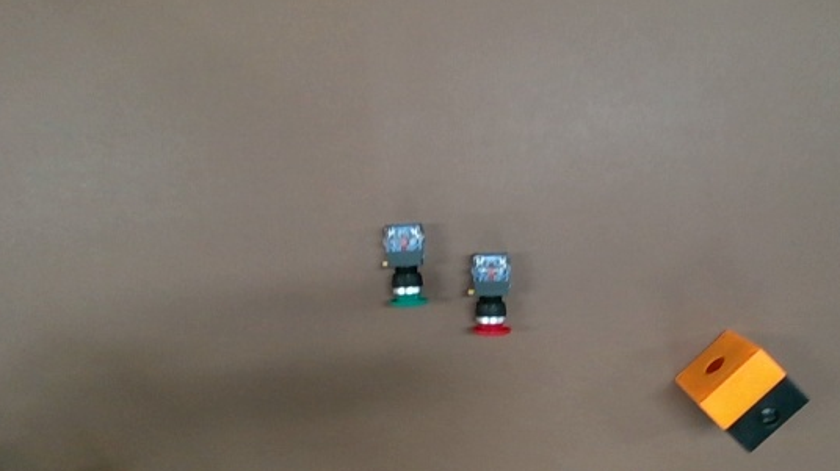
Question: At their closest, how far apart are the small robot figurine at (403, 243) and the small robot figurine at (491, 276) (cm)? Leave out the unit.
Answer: 4.3

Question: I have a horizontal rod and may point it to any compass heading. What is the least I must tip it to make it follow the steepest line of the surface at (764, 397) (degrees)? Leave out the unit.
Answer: 6

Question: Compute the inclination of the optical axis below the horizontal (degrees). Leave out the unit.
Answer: 81

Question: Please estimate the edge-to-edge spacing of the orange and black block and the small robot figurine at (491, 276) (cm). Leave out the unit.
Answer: 16.3

